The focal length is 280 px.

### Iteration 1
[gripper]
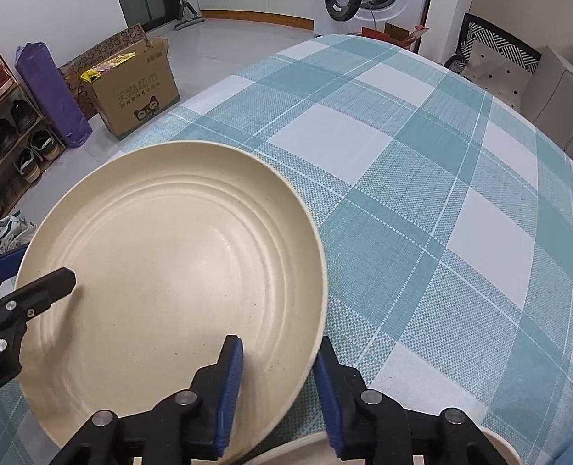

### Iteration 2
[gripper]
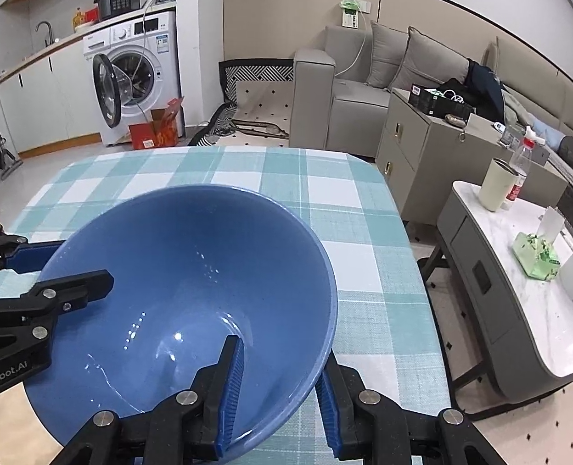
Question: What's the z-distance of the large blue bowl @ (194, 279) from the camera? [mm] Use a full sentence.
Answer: The distance from the camera to the large blue bowl @ (194, 279) comes out to 189 mm.

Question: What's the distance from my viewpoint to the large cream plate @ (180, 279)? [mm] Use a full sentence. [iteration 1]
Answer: Looking through the camera, the large cream plate @ (180, 279) is about 147 mm away.

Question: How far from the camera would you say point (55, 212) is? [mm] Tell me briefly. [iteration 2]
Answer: Looking through the camera, point (55, 212) is about 372 mm away.

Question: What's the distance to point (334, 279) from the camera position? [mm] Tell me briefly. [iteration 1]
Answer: The range from the camera to point (334, 279) is 152 mm.

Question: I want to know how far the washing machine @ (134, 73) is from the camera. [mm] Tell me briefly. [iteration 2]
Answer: The washing machine @ (134, 73) is at a depth of 1281 mm.

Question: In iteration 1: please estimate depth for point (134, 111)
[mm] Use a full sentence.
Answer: From where the picture was taken, point (134, 111) is about 900 mm away.

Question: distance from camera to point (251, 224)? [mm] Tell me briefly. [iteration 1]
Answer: The photo places point (251, 224) at a depth of 160 mm.

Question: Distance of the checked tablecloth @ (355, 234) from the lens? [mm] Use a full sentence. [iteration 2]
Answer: In camera coordinates, the checked tablecloth @ (355, 234) has a depth of 354 mm.

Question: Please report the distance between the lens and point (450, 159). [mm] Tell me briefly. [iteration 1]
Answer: The scene depth at point (450, 159) is 208 mm.

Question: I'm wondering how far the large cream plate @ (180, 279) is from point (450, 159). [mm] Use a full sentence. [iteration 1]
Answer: The straight-line distance between point (450, 159) and the large cream plate @ (180, 279) is 227 mm.

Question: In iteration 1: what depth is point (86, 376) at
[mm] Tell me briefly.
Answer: Point (86, 376) lies at roughly 115 mm from the camera.

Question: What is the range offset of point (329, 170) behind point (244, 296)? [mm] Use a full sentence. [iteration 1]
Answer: Measured from the camera, point (329, 170) sits behind point (244, 296) by 53 mm.

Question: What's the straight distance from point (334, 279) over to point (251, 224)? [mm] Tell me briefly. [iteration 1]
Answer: The distance of point (334, 279) from point (251, 224) is about 56 mm.

